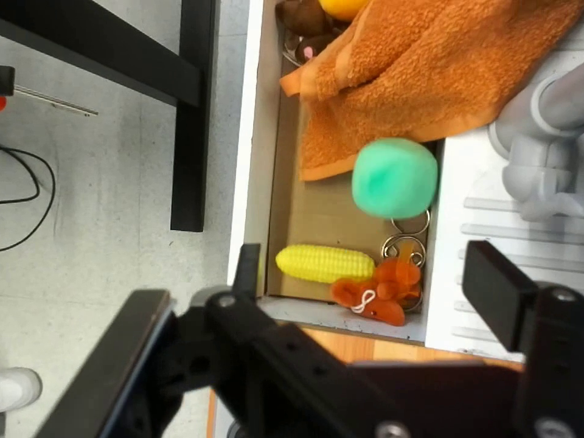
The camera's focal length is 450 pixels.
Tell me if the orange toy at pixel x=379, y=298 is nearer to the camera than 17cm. Nope.
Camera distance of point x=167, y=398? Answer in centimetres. 11.3cm.
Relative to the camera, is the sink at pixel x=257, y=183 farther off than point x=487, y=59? Yep.
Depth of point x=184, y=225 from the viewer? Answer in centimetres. 97.2cm.
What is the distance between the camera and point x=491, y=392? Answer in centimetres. 8.7cm.
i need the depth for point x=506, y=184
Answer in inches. 10.4in.
